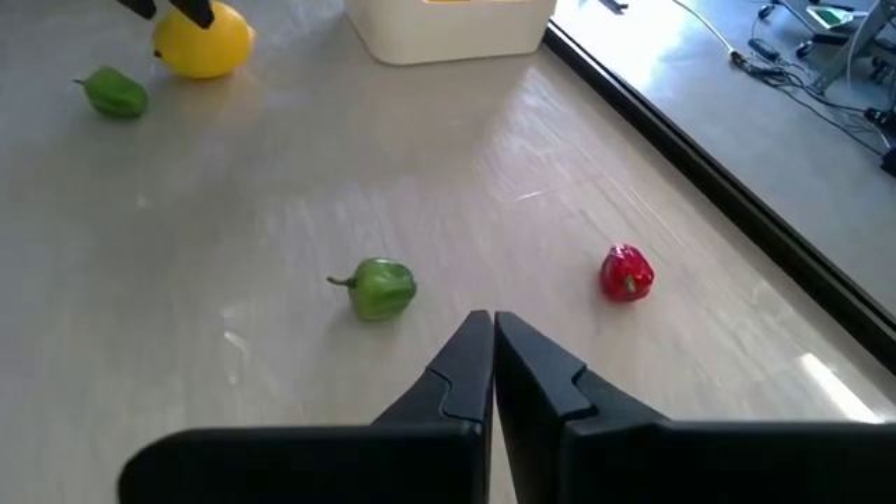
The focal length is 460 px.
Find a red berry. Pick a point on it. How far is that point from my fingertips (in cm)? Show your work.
Where the fingertips would meet: at (501, 329), depth ~ 10.9 cm
Red berry: at (626, 273), depth ~ 26.9 cm
Forward = object depth - fingertip depth = 26.9 - 10.9 = 16.0 cm
Right of the fingertips ~ 9.0 cm
Down from the fingertips ~ -0.6 cm
Distance = sqrt(forward**2 + right**2 + down**2) = sqrt(16.0**2 + 9.0**2 + (-0.6)**2) = 18.4 cm
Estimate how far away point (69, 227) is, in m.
0.252
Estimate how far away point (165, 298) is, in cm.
23.4
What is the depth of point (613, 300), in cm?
28.1
